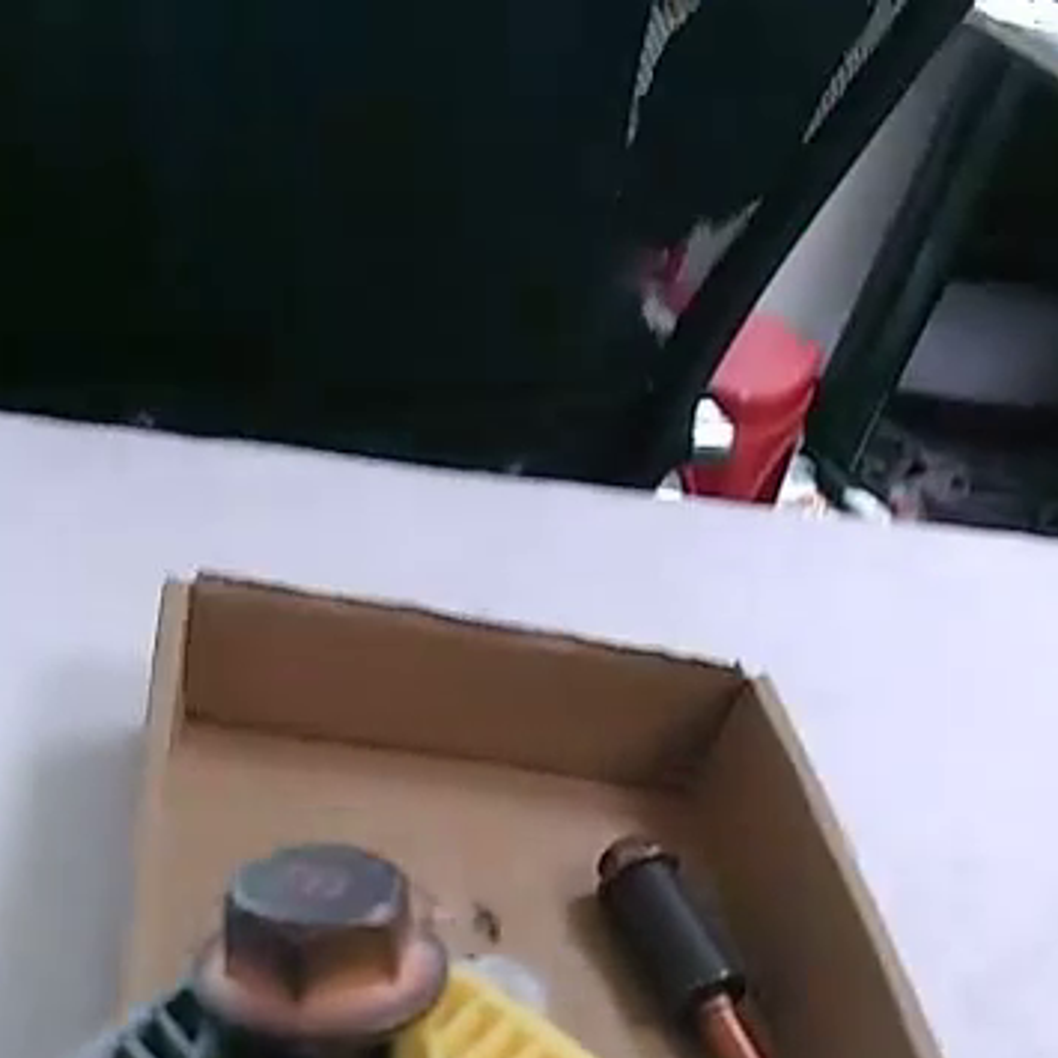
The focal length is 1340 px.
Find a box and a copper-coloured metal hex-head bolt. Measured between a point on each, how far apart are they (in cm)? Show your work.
Box: at (481, 752), depth ≈ 34.6 cm
Copper-coloured metal hex-head bolt: at (323, 967), depth ≈ 10.3 cm
Difference in the image plane ≈ 3.4 cm
Depth difference = 34.6 − 10.3 = 24.3 cm
Straight-line distance = √(difference in the image plane² + depth difference²) = √(3.4² + 24.3²) = 24.5 cm
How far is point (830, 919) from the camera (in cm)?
28.6
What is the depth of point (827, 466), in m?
1.785
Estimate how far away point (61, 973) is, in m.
0.271
